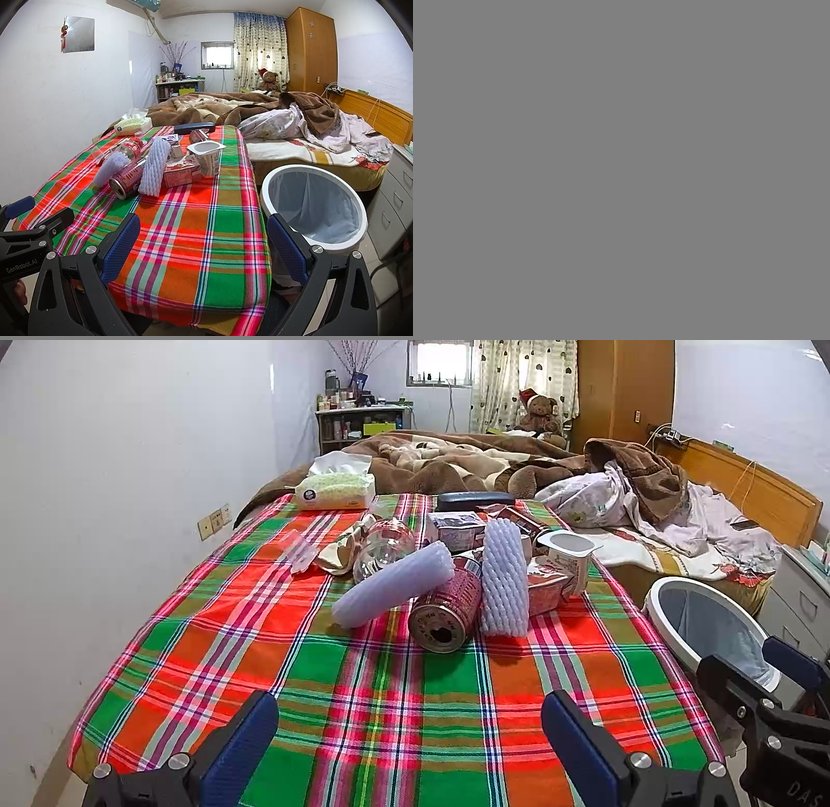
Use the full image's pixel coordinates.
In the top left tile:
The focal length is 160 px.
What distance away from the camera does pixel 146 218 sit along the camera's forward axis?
23.4 centimetres

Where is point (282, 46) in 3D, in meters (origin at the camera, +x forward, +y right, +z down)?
(1.870, 1.247, -1.964)

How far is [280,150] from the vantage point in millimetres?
691

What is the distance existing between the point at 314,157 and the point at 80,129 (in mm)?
1669

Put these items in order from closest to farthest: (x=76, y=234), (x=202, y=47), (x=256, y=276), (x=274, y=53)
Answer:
(x=256, y=276) < (x=76, y=234) < (x=274, y=53) < (x=202, y=47)

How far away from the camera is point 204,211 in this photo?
247 millimetres

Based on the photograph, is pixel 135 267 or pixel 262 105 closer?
pixel 135 267

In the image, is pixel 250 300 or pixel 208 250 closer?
pixel 250 300

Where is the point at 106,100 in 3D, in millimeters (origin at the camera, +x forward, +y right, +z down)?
(1312, -1009, -693)

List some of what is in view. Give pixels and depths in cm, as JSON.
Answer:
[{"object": "bed", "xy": [299, 152], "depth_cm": 67.5}]

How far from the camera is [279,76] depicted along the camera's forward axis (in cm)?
217.6

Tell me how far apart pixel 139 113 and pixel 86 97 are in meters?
0.994

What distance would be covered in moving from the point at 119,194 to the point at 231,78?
274.3cm

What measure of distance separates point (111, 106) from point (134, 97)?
46.1cm

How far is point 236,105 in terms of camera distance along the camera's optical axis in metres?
1.062

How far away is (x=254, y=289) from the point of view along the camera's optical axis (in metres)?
0.138

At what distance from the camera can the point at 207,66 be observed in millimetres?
2432

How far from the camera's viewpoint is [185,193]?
0.957 feet
